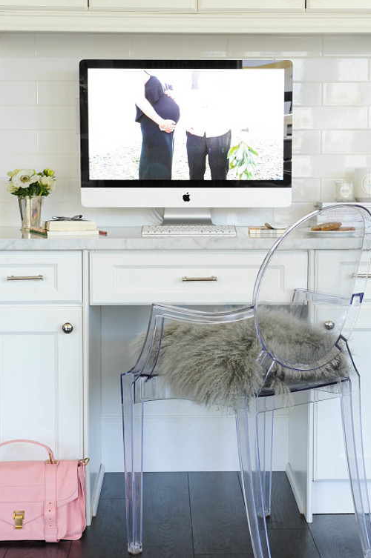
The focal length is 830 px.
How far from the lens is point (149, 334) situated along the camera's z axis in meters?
2.21

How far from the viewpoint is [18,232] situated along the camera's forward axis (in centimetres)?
280

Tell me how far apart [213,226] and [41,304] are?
0.62 meters

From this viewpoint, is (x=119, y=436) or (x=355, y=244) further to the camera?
(x=119, y=436)

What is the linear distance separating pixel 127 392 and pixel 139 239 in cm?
46

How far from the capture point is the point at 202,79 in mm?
2846

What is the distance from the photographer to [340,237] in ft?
6.83

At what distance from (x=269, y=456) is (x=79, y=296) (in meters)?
0.79

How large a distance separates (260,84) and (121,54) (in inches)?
19.6

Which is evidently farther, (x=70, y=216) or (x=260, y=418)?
(x=70, y=216)

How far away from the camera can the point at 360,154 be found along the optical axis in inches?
118

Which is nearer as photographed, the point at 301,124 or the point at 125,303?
the point at 125,303

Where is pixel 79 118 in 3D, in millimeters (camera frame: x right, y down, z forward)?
(-364, -555, 2892)

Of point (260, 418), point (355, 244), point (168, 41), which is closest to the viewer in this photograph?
point (355, 244)

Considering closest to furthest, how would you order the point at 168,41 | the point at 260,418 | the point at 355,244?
1. the point at 355,244
2. the point at 260,418
3. the point at 168,41

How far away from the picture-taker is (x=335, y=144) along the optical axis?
117 inches

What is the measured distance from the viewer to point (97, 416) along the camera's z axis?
111 inches

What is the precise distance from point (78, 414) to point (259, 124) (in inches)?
45.5

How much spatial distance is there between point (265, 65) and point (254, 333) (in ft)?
3.58

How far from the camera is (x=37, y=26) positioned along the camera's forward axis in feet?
8.78

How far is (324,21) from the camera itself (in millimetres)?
2689

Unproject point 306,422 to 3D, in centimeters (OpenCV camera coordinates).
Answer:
(38, 45, 259)

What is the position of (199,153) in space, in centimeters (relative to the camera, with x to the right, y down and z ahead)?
(5, -43, 287)
